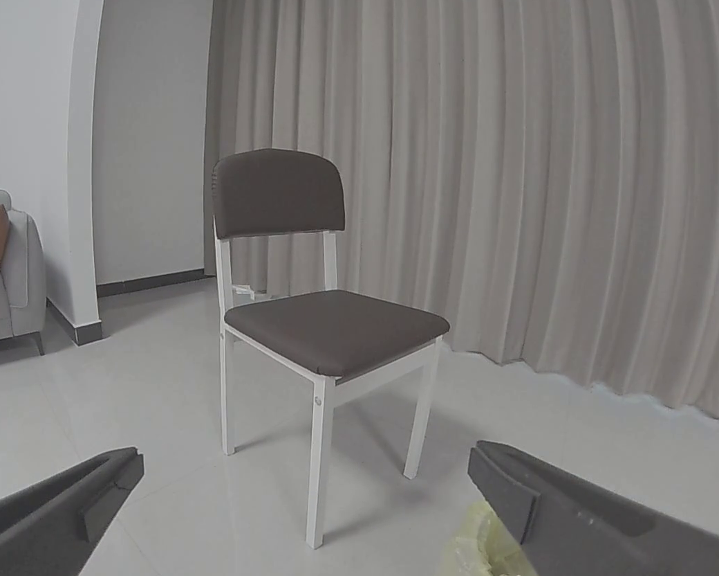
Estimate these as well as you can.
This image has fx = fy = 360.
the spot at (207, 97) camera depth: 2.44 meters
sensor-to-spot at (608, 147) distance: 1.27 meters
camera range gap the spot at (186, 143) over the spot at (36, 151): 1.08 meters
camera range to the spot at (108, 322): 1.67 meters
